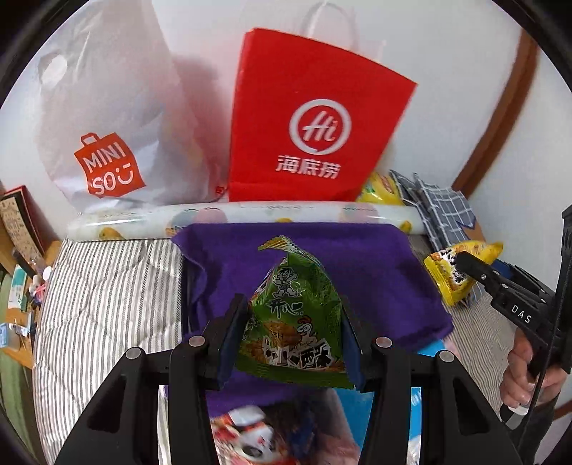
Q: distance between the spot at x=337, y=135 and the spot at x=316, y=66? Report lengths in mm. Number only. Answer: 105
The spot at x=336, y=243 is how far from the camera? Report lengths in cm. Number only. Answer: 33.1
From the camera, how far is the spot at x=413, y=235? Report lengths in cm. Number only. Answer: 41.4
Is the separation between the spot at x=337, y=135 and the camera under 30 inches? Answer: Yep
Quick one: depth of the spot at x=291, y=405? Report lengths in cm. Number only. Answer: 14.6
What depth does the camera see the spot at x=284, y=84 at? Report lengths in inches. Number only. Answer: 8.2
